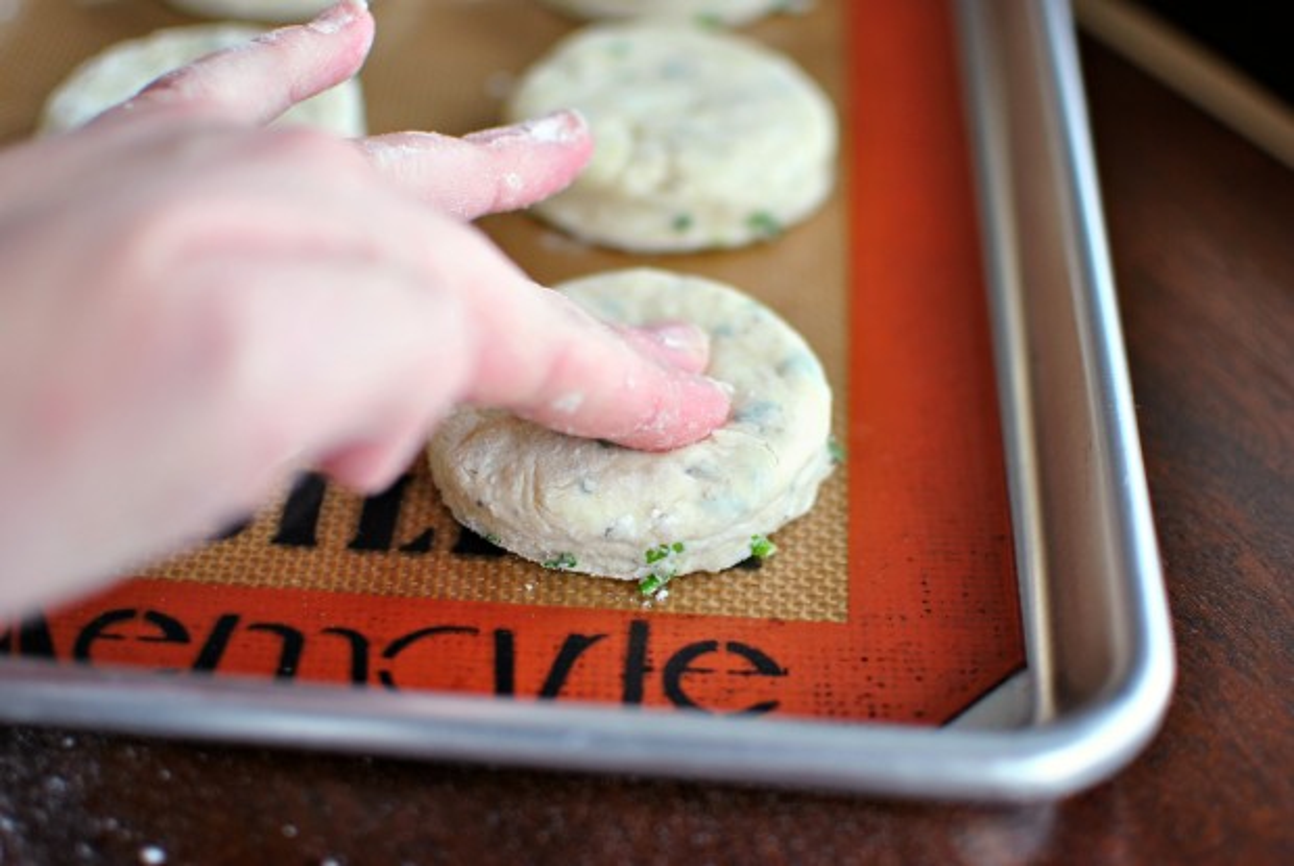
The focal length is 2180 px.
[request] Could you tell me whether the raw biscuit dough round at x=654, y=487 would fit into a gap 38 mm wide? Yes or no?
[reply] no
